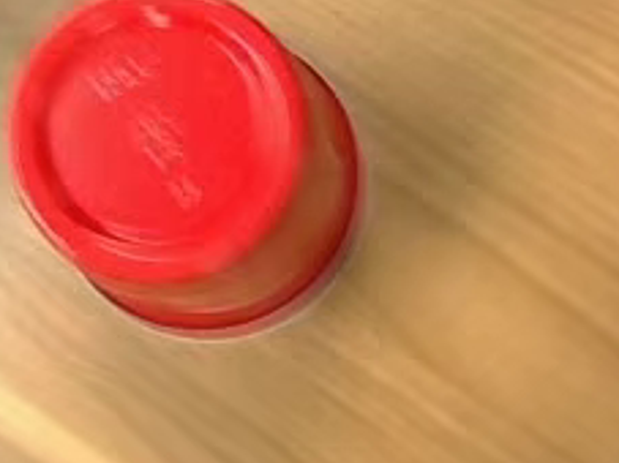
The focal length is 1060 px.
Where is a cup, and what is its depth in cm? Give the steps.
Position in the image: (186, 156)
Edges: (77, 268), (291, 54)
Apparent span = √((291 - 77)² + (268 - 54)²) = 303 px
True span ≈ 6.3 cm
Distance = focal length × true span / apparent span = 1060 × 6.3 / 303 = 22.0 cm
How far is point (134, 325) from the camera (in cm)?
32.6
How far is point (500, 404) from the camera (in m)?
0.319
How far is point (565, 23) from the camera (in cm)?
33.2
